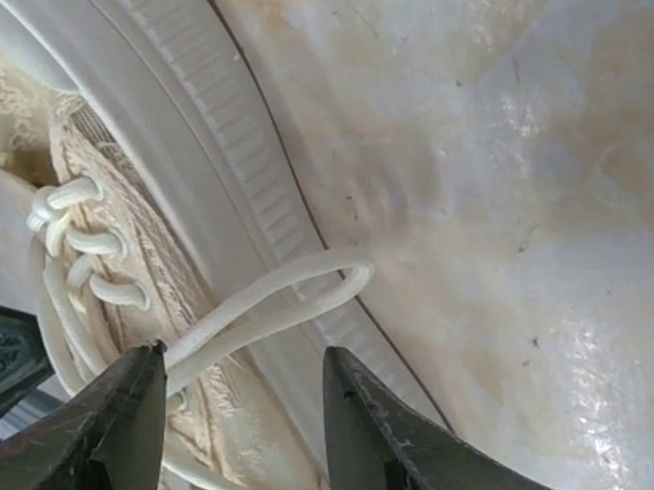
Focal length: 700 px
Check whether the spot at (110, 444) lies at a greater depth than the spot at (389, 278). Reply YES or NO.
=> NO
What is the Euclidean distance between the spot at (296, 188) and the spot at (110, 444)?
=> 11.8 cm
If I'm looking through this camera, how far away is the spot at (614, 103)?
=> 13.2 cm
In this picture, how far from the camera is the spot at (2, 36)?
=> 15.9 cm
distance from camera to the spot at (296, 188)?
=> 19.9 cm
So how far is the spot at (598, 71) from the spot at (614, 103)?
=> 0.7 cm
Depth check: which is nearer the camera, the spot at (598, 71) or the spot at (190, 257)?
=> The spot at (598, 71)
